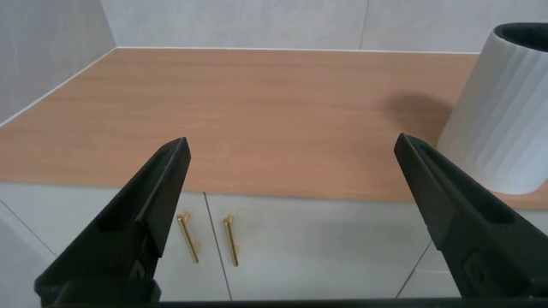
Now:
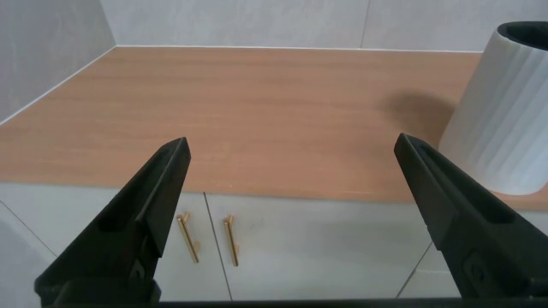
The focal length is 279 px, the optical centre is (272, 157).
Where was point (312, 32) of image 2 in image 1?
[311, 34]
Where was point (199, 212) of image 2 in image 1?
[200, 212]
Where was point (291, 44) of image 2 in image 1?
[291, 46]
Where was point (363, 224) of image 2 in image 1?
[362, 224]
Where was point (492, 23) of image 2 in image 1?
[490, 24]
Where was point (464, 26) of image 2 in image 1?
[462, 28]
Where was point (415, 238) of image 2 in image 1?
[414, 237]
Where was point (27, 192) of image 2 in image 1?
[28, 192]
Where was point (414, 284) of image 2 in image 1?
[414, 284]
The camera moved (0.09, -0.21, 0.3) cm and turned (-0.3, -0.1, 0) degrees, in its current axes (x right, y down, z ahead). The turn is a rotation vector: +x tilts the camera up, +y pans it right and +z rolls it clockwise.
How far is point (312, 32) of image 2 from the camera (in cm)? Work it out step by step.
Match in image 1: (311, 34)
Lens distortion: small
Corrected for the turn = (311, 34) rotated by (0.3, 0.1, 0) degrees = (312, 32)
Shift in x = 312 - 312 = 0 px, too small to triangulate
Estimated depth ≈ 84.7 cm
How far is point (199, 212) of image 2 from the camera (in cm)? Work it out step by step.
Match in image 1: (200, 212)
Lens distortion: small
Corrected for the turn = (200, 212) rotated by (0.3, 0.1, 0) degrees = (201, 210)
Shift in x = 201 - 199 = 2 px, too small to triangulate
Estimated depth ≈ 48.3 cm
